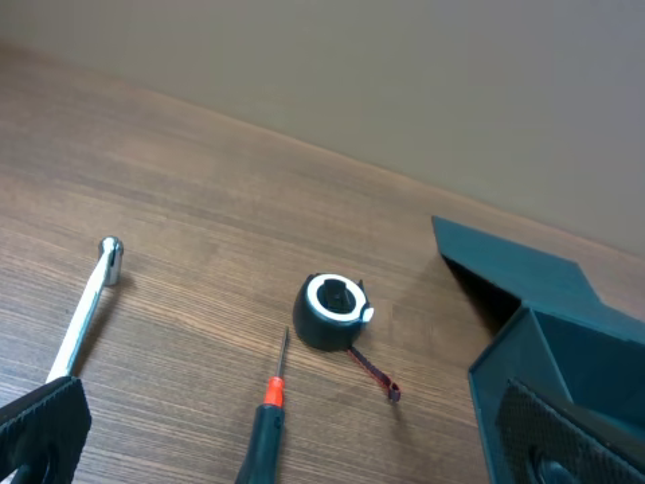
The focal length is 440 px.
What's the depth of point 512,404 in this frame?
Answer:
About 9 cm from the camera.
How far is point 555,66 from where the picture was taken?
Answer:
It's 54 cm away.
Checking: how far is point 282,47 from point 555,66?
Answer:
The distance is about 33 cm.
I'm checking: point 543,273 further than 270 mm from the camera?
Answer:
Yes.
